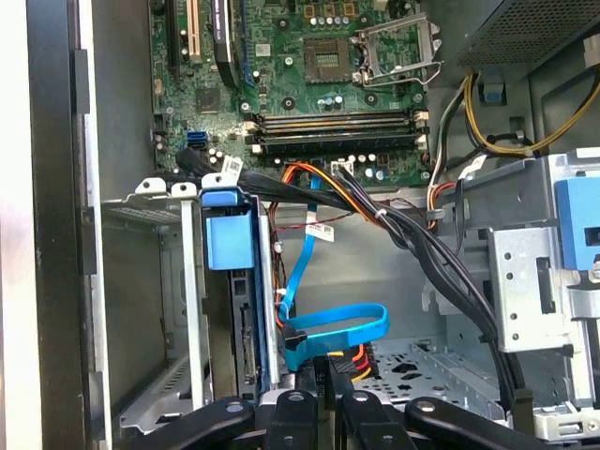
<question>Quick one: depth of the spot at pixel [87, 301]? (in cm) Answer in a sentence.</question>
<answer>The spot at pixel [87, 301] appears at a camera distance of 16.9 cm.</answer>
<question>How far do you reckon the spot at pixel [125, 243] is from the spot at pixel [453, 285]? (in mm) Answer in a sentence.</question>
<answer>The estimated distance from the spot at pixel [453, 285] to the spot at pixel [125, 243] is 220 mm.</answer>
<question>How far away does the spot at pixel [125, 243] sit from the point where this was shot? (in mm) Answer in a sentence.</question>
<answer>The distance between the lens and the spot at pixel [125, 243] is 260 mm.</answer>
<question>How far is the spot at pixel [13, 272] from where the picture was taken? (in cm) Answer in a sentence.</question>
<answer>Looking through the camera, the spot at pixel [13, 272] is about 16.3 cm away.</answer>
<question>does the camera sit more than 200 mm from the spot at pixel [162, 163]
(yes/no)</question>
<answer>yes</answer>
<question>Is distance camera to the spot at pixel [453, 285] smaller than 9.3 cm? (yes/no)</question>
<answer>no</answer>
